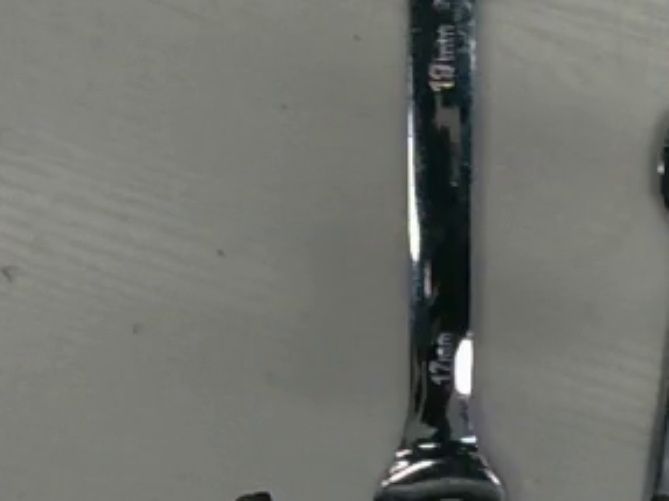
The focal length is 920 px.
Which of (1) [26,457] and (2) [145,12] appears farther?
(1) [26,457]

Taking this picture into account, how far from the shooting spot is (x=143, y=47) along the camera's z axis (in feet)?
0.700

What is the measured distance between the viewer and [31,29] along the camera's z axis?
0.707 ft

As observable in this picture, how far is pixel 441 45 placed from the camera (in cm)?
20.5

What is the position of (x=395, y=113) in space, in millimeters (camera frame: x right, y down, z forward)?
(14, -30, 210)

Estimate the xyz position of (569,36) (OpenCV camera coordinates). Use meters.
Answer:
(0.052, -0.047, 0.202)

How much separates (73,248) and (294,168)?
55 millimetres

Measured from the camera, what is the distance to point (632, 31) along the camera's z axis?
20.0cm

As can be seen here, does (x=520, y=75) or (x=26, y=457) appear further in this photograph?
(x=26, y=457)

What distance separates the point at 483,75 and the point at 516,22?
1.3cm

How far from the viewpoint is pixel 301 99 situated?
21.2 centimetres

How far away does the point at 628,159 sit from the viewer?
205mm

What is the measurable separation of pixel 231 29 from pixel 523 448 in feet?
0.387

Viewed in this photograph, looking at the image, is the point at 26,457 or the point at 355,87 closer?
the point at 355,87

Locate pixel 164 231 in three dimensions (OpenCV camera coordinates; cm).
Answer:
(-3.8, -0.4, 22.1)

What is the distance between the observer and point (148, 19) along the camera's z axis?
21.2cm

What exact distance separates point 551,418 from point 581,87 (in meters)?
0.079

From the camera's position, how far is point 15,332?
0.753 ft

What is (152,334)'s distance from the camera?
0.226m

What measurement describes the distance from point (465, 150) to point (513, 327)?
43 mm

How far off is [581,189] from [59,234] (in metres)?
0.120
